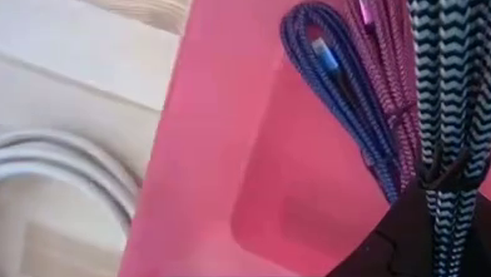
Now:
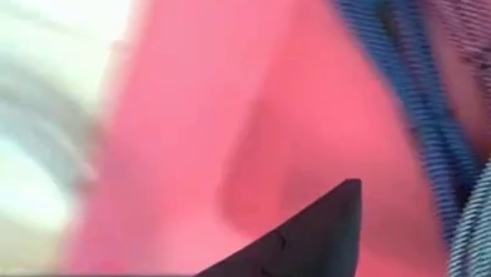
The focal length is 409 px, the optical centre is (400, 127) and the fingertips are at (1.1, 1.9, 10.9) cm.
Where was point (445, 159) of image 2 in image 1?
[394, 188]
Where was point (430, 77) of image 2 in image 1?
[377, 126]
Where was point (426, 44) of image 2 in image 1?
[372, 102]
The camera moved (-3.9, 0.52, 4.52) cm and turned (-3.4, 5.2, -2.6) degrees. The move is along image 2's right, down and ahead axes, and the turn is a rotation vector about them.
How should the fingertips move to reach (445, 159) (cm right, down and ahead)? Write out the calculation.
Same point in image 1: (394, 188)
Lens distortion: small
Without the rotation = (394, 188) rotated by (3.4, -5.2, 2.6) degrees = (355, 162)
Parallax in x = 355 − 445 = -90 px
Pixels from centre = 355 − 400 = -45 px
Depth = (focal length × move right − pixels from centre × move ahead) / parallax = (409 × (-3.9) − (-45) × 4.52) / (-90) = (-1595.1 − (-203.4)) / (-90) = -1391.7 / (-90) = 15.5 cm
Right of the camera = (x − centre x) × depth / focal length = (445 − 400) × 15.5 / 409 = 1.7 cm
Down from the camera = (y − centre y) × depth / focal length = (159 − 127) × 15.5 / 409 = 1.2 cm
From the fingertips = (right, down, depth) − fingertips = (1.7, 1.2, 15.5) − (1.1, 1.9, 10.9) = (0.6, -0.7, 4.6) cm
Is that point where the fingertips would close? no
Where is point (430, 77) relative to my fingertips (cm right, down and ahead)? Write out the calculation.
Same point in image 1: (377, 126)
Lens distortion: small
Without the rotation = (377, 126) rotated by (3.4, -5.2, 2.6) degrees = (340, 100)
Parallax in x = 340 − 430 = -90 px
Pixels from centre = 340 − 400 = -60 px
Depth = (focal length × move right − pixels from centre × move ahead) / parallax = (409 × (-3.9) − (-60) × 4.52) / (-90) = (-1595.1 − (-271.2)) / (-90) = -1323.9 / (-90) = 14.7 cm
Right of the camera = (x − centre x) × depth / focal length = (430 − 400) × 14.7 / 409 = 1.1 cm
Down from the camera = (y − centre y) × depth / focal length = (77 − 127) × 14.7 / 409 = -1.8 cm
From the fingertips = (right, down, depth) − fingertips = (1.1, -1.8, 14.7) − (1.1, 1.9, 10.9) = (0.0, -3.7, 3.8) cm
Is that point where the fingertips would close? no
